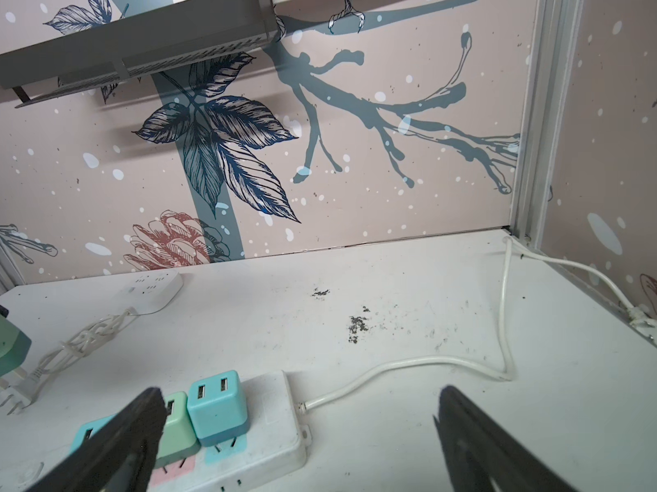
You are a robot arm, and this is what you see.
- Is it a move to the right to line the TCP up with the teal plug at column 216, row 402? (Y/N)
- N
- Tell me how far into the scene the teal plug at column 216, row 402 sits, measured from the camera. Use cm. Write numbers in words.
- twenty-two centimetres
